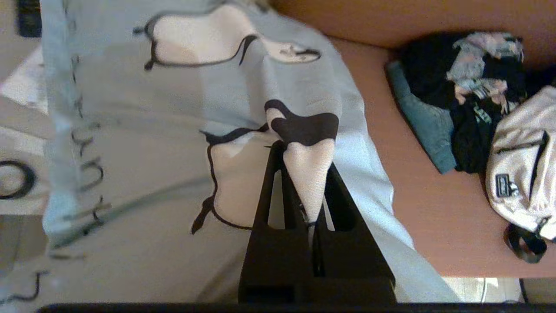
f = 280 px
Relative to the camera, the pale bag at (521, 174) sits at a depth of 22.1 inches.
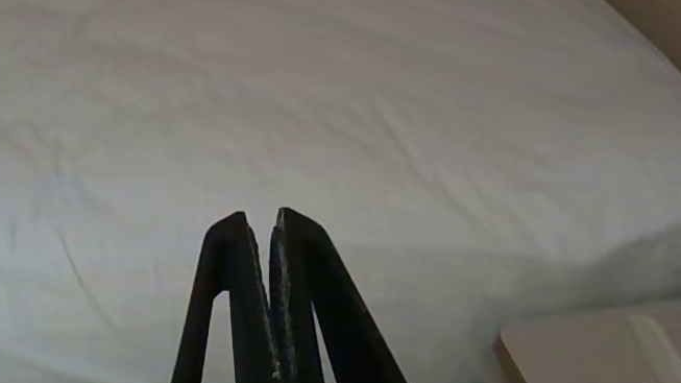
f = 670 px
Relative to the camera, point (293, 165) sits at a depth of 23.2 inches.
